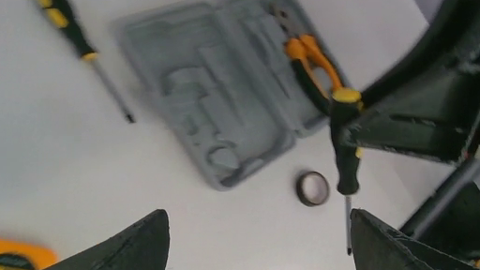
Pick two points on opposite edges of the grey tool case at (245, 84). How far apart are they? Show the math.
Physical size ≈ 20.1 cm
Endpoints: (193, 2), (287, 149)
Size in the image = √((287 − 193)² + (149 − 2)²) = 174 px
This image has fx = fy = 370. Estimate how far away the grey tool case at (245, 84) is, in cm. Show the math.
Depth = focal length × physical size / size in the image = 370 × 20.1 / 174 = 42.7 cm
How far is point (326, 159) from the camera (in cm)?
47.4
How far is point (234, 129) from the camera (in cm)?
40.3
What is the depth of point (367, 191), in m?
0.494
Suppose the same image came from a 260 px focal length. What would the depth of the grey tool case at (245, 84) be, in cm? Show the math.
Depth = focal length × physical size / size in the image = 260 × 20.1 / 174 = 30.0 cm
